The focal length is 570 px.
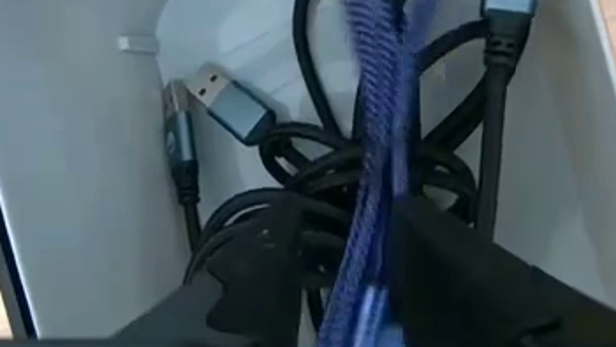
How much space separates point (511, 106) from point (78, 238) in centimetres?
13.8

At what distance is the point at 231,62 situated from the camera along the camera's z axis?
0.197 m

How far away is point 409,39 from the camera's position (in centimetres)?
14.7

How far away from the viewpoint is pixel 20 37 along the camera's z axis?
0.151 m

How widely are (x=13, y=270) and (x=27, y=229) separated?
8.3 cm

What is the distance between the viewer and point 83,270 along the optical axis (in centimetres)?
16.7

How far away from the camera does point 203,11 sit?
198 millimetres

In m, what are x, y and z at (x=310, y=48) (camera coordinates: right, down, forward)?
(0.001, -0.042, 0.190)

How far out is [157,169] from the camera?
0.203 m

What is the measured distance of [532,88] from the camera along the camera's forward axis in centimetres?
17.7

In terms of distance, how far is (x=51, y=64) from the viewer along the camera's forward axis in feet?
0.531

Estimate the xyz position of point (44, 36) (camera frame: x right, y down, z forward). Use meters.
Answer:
(-0.076, -0.040, 0.159)

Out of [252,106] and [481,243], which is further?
[252,106]

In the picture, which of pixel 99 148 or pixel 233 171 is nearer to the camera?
pixel 99 148

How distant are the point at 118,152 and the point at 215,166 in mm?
35

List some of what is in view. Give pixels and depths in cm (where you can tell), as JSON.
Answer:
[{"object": "blue-purple cable", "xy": [382, 18]}, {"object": "coil", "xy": [372, 185], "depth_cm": 14.8}]

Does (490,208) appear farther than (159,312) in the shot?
Yes
